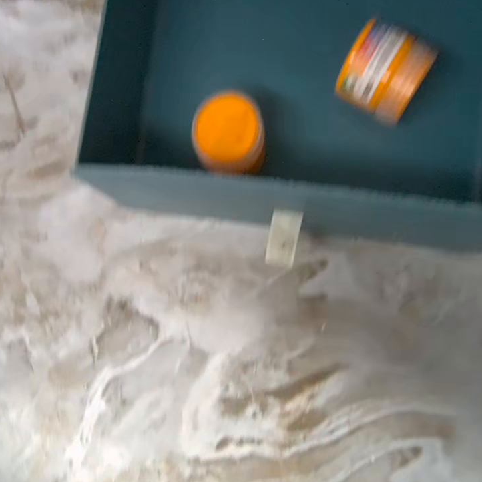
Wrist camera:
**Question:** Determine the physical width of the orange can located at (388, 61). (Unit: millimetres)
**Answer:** 35 millimetres

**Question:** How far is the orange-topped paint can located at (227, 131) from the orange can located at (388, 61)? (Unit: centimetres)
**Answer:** 8.0 centimetres

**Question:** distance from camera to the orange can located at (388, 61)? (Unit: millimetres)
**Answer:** 207 millimetres

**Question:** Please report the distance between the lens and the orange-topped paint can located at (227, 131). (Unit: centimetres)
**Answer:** 20.8 centimetres

